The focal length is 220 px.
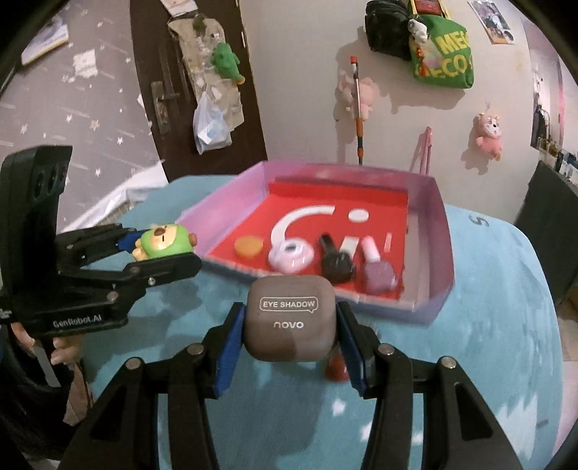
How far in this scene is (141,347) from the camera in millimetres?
202

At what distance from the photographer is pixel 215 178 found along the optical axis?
58.0cm

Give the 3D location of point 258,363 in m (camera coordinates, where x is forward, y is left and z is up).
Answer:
(0.183, 0.029, -0.103)

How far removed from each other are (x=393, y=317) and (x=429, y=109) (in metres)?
1.195

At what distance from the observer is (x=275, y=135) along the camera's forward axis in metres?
1.355

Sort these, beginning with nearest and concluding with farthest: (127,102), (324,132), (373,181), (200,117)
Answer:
(373,181) → (127,102) → (200,117) → (324,132)

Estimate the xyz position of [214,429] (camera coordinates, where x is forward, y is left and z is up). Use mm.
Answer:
(134, 64, -151)

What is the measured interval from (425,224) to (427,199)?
0.042m

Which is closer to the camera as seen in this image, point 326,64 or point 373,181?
point 373,181

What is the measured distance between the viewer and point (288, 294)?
114 millimetres

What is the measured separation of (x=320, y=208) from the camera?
361 millimetres

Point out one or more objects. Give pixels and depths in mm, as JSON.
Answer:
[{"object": "eyeshadow case", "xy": [290, 318], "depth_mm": 106}, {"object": "polish bottles", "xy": [375, 271], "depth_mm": 218}]

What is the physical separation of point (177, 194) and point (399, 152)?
113.9 cm

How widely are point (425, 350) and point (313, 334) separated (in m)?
0.138

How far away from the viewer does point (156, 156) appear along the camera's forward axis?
0.715m

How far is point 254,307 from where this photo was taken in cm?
11.1

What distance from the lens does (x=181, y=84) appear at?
72.6cm

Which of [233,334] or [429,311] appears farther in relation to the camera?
[429,311]
